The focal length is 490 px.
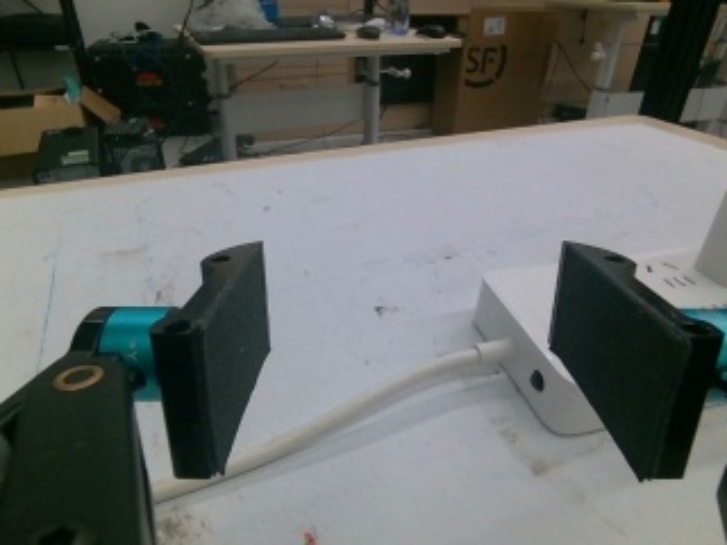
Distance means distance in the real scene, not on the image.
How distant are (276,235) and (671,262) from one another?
0.249m

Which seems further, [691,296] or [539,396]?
[691,296]

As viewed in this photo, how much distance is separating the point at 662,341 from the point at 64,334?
10.71 inches

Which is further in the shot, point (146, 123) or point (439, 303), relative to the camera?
point (146, 123)

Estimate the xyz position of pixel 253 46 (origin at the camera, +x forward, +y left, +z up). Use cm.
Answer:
(134.0, 30.0, 61.5)

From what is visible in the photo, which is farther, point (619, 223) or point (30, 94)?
point (30, 94)

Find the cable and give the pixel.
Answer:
(364, 403)

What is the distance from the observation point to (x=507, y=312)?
231 millimetres

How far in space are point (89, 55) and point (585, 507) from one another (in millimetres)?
2899

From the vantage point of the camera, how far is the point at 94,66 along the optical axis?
242.9 cm

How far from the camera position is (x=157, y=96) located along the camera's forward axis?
254.5 cm

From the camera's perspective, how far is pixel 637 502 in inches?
7.13

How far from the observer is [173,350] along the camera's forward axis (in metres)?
0.075

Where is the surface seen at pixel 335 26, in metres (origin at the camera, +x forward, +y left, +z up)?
(1.603, 0.093, 0.803)

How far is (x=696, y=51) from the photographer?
1268 mm

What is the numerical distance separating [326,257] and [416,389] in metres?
0.128

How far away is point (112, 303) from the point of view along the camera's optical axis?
28.1 cm

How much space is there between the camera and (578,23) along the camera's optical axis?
2.636m
